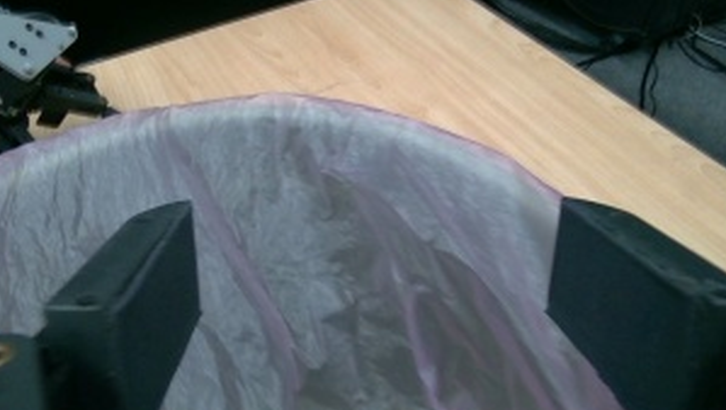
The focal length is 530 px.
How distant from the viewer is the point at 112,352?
6.4 centimetres

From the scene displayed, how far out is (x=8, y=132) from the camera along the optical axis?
35.1 centimetres

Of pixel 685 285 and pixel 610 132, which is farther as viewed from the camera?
pixel 610 132

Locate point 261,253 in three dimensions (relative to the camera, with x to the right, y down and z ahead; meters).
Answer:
(-0.039, 0.018, 0.200)

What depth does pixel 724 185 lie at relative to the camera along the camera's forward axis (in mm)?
440

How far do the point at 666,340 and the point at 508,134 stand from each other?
41.1 cm

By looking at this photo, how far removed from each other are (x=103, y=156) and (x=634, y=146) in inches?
17.00

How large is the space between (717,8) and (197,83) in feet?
6.05

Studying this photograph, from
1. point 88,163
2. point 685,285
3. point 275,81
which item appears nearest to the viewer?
point 685,285

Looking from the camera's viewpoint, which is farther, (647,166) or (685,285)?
(647,166)

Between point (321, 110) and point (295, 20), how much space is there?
1.402ft

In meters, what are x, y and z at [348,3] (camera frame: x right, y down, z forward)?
(-0.018, -0.234, 0.608)

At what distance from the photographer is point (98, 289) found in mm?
67

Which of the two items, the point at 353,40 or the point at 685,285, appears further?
the point at 353,40

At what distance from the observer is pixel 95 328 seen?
0.06 m

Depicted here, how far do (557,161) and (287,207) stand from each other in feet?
1.04

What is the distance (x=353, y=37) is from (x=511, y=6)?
128.7 centimetres

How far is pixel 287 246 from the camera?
0.655 ft

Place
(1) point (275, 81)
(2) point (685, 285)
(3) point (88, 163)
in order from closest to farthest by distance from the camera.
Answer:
(2) point (685, 285)
(3) point (88, 163)
(1) point (275, 81)

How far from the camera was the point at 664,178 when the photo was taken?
1.450 ft

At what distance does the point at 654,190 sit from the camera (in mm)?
432

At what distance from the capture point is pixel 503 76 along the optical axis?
0.52 meters

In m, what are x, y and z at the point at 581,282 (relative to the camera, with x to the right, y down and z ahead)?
(0.037, 0.013, 0.093)
